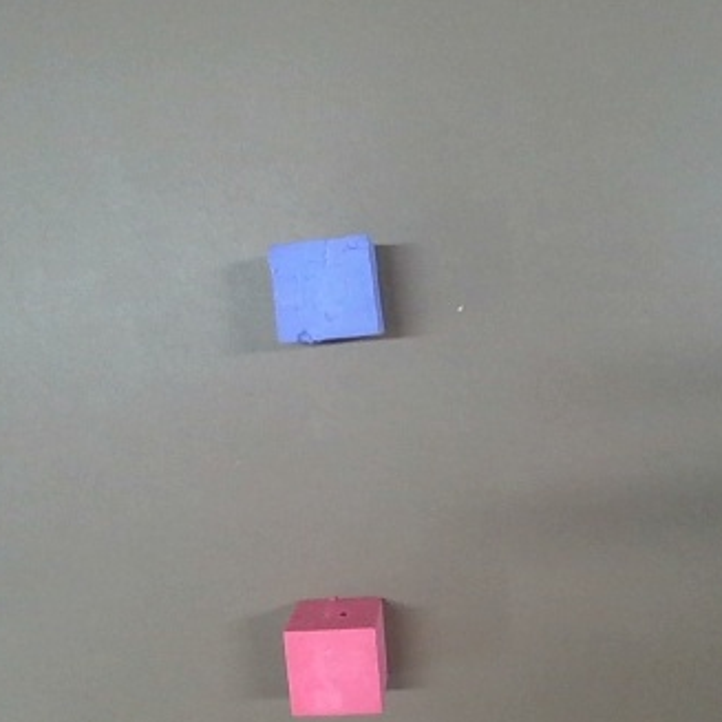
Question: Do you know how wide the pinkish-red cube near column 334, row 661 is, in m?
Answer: 0.067 metres, roughly.

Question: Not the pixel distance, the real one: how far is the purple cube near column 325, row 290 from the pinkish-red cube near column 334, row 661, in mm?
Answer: Around 234 millimetres.

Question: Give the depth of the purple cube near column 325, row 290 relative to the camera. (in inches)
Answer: About 20.2 inches.

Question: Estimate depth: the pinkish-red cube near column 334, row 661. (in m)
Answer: 0.551 metres or so.

